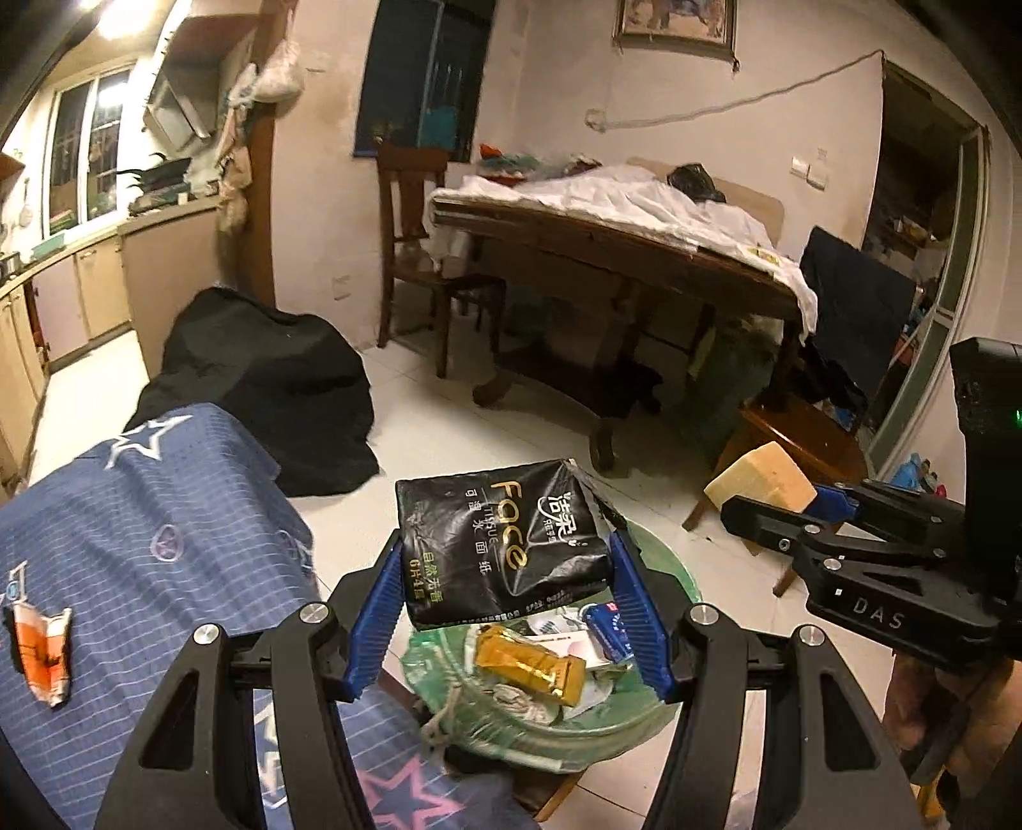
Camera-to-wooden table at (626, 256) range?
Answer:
around 61.0 cm
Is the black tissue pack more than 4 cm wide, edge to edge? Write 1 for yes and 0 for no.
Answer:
1
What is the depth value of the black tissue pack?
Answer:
around 10.3 cm
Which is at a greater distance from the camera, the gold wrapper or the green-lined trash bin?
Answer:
the gold wrapper
